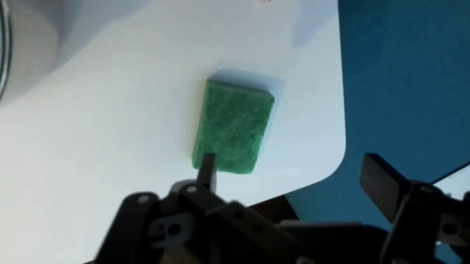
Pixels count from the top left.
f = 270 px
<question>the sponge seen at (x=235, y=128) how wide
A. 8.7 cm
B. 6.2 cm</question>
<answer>B</answer>
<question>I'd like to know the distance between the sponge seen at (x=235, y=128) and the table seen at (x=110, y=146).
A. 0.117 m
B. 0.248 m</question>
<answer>A</answer>
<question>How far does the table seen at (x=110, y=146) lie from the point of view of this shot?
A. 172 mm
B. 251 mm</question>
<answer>B</answer>
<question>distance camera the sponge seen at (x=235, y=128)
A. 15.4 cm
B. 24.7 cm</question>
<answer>B</answer>
